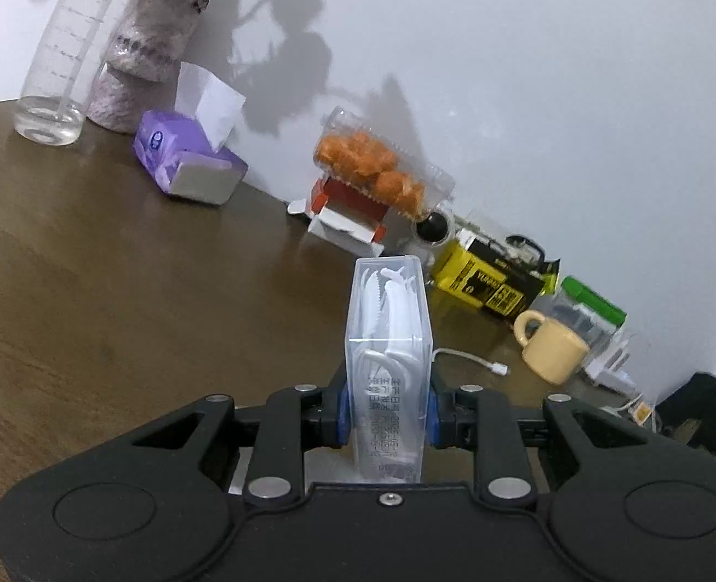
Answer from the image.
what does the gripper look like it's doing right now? gripping a clear plastic box of white picks
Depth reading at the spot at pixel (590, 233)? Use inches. 30.2 inches
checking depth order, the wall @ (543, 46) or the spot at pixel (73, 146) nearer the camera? the spot at pixel (73, 146)
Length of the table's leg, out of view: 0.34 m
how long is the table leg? 0.34 m
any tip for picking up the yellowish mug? Grip it by the handle or around the body and keep it upright in case there's liquid inside.
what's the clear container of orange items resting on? a red and white box
